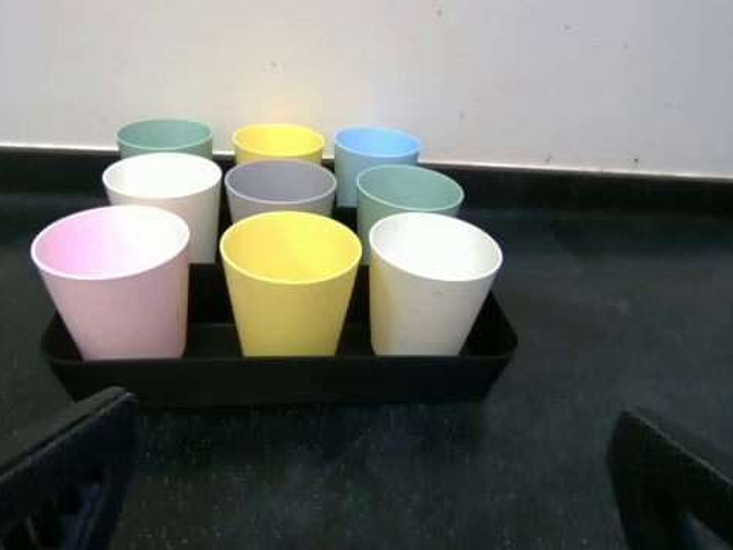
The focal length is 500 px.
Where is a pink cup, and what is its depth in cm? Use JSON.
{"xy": [115, 281], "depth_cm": 23.3}
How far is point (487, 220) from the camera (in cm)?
49.8
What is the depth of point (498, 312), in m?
0.308
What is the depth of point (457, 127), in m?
0.472
